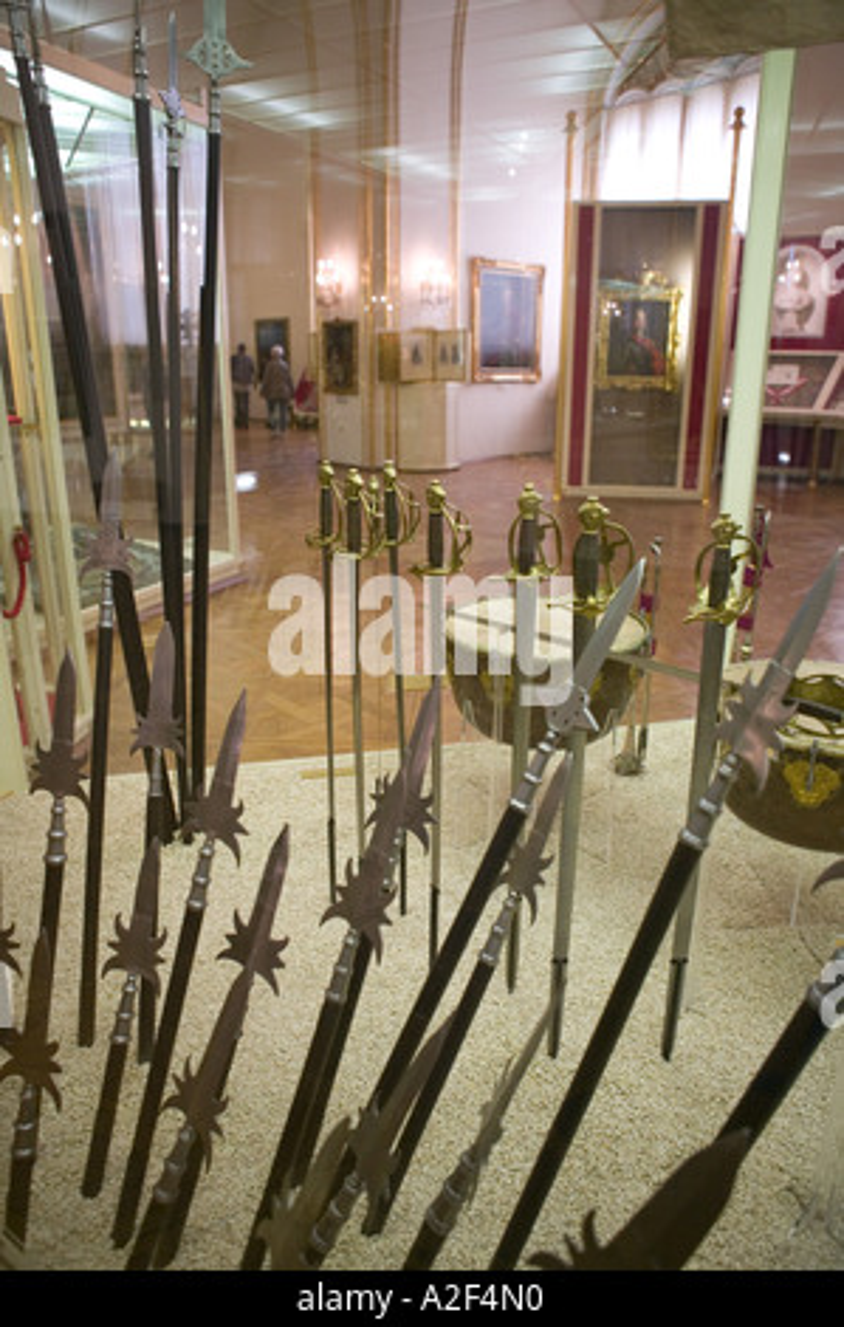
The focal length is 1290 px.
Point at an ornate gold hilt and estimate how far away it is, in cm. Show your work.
Position in the image: (599, 551)
Edge pixels: (591, 616), (602, 503)
Size in the image = sqrt((602 - 591)^2 + (616 - 503)^2) = 114 px
Physical size ≈ 17.6 cm
Distance = focal length * physical size / size in the image = 1290 * 17.6 / 114 = 199.2 cm
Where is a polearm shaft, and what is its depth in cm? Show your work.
Position in the image: (156, 396)
Edge pixels: (139, 7), (184, 803)
Size in the image = sqrt((184 - 139)^2 + (803 - 7)^2) = 797 px
Physical size ≈ 159.1 cm
Distance = focal length * physical size / size in the image = 1290 * 159.1 / 797 = 257.5 cm
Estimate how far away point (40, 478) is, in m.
3.45
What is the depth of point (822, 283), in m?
2.82
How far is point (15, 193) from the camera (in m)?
3.27
